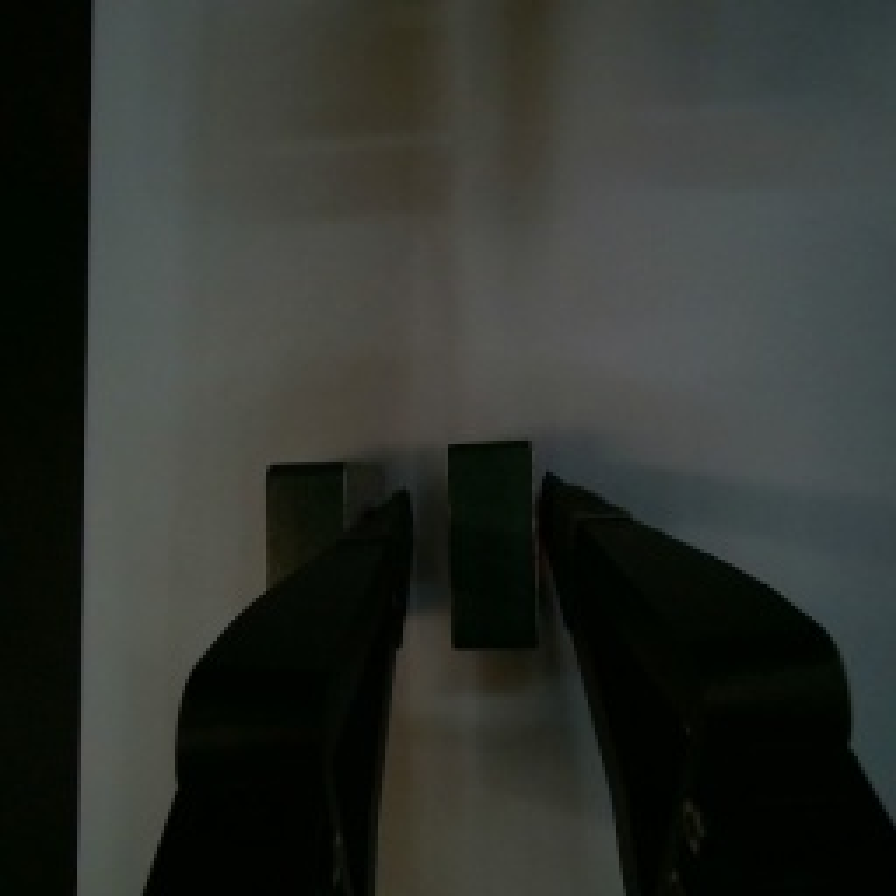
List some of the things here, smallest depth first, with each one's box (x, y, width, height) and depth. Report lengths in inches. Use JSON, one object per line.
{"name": "dark green block", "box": [448, 441, 91, 207], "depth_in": 5.0}
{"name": "dark green block", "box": [266, 462, 116, 126], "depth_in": 5.2}

